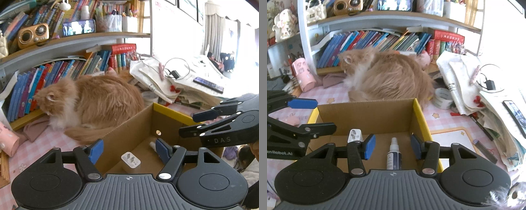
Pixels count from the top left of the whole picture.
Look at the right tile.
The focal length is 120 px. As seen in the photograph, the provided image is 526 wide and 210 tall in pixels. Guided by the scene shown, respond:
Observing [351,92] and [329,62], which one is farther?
[329,62]

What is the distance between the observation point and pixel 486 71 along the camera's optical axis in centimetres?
42.9

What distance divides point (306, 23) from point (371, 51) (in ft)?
1.267

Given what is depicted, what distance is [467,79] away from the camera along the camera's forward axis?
41.6 cm

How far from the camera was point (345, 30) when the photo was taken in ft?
2.062

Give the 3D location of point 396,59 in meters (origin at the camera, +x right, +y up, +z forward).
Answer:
(0.016, 0.175, 0.417)

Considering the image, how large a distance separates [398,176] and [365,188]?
1.8cm

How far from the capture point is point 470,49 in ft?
1.831

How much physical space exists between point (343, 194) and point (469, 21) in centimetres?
79.0

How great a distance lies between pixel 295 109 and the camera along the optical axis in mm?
397

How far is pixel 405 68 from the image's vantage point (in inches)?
15.06

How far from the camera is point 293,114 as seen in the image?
37.4cm

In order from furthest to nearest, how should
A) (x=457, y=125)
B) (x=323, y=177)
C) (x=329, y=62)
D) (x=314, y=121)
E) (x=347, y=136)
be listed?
(x=329, y=62)
(x=457, y=125)
(x=347, y=136)
(x=314, y=121)
(x=323, y=177)

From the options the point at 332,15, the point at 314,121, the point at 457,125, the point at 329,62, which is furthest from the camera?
the point at 329,62

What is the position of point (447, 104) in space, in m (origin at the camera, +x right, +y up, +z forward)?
(0.198, 0.012, 0.400)

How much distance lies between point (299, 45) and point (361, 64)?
2.138ft

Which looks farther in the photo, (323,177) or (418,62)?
(418,62)

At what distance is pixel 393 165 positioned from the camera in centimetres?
22.9

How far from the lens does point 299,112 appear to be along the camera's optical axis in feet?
1.270

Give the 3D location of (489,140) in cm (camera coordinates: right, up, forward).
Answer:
(33.1, -11.1, 30.1)

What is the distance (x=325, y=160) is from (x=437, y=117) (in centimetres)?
37.8

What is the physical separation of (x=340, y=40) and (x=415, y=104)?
0.547 metres

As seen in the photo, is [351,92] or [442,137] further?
[351,92]
